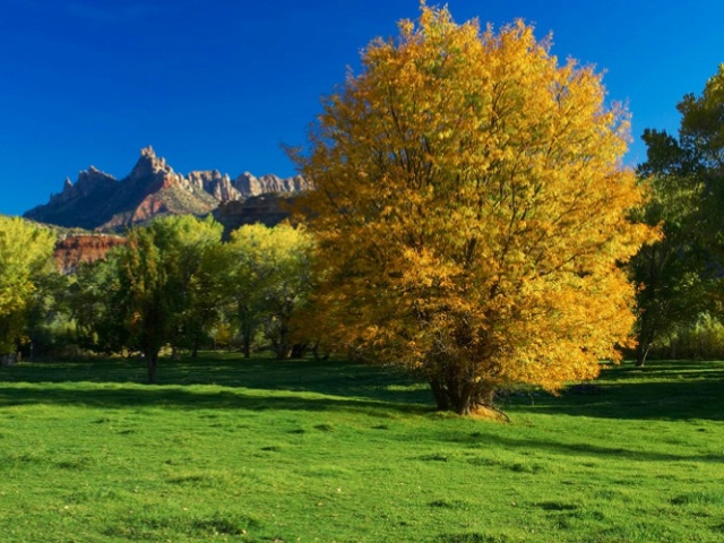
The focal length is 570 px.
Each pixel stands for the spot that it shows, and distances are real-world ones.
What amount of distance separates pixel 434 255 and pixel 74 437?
10.8 meters

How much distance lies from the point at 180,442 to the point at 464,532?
341 inches

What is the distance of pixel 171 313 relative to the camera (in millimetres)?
30662

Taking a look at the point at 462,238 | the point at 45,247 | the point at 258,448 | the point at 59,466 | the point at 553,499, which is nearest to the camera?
the point at 553,499

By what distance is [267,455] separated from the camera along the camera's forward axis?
12.7 meters

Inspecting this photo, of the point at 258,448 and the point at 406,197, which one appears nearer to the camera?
the point at 258,448

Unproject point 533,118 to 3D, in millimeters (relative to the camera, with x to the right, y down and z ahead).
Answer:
(5357, -4790, 17770)

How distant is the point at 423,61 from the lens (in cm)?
1837

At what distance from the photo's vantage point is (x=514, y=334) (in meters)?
16.8

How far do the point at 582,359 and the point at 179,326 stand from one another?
22.7 metres

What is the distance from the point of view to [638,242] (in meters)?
17.5

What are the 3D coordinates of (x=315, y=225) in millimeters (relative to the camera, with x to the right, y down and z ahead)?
(-1565, -1533, 19139)

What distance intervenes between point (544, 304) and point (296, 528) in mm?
11094

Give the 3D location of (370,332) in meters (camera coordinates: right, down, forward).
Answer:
(0.25, 1.75, 16.53)

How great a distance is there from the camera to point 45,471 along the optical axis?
10593 mm

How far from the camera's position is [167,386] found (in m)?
27.7

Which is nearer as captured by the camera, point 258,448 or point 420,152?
point 258,448

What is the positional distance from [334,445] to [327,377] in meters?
28.4

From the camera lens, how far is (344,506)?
342 inches

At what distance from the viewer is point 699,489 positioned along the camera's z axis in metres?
10.2

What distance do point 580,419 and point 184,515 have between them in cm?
1875

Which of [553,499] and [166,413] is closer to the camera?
[553,499]

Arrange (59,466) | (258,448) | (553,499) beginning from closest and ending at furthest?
(553,499)
(59,466)
(258,448)
